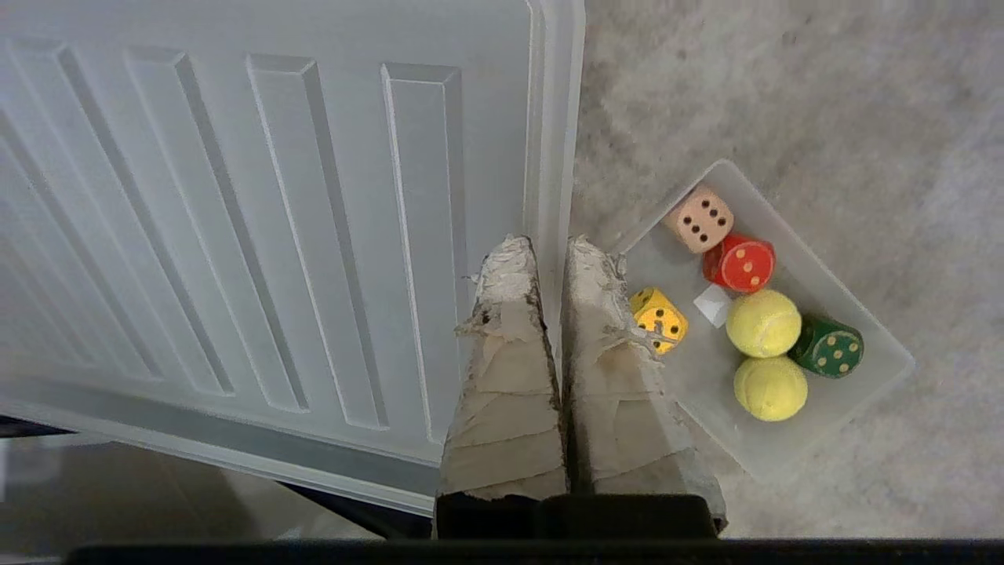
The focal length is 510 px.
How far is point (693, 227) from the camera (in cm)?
44.8
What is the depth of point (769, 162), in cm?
47.4
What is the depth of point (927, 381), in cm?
50.8
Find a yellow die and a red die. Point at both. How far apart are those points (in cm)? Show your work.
Yellow die: at (656, 307), depth ~ 45.9 cm
Red die: at (737, 269), depth ~ 44.6 cm
Gap in the image plane ~ 7.7 cm
Depth gap = 45.9 - 44.6 = 1.3 cm
Distance = sqrt(gap in the image plane**2 + depth gap**2) = sqrt(7.7**2 + 1.3**2) = 7.8 cm
